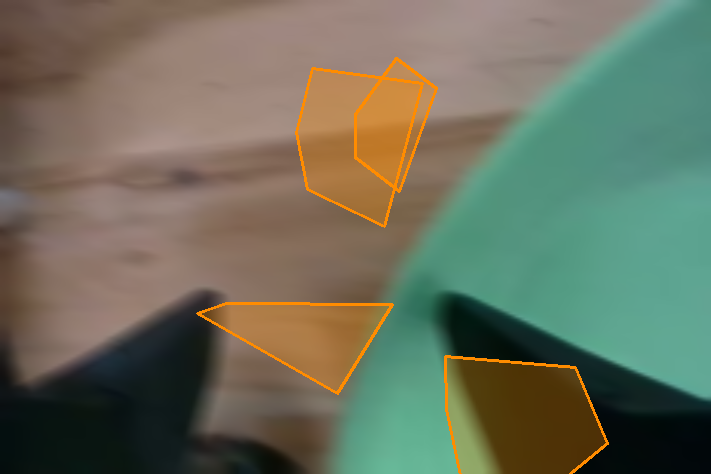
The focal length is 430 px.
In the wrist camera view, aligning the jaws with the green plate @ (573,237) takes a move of 6cm right and 2cm up.
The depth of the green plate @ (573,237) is 12cm.
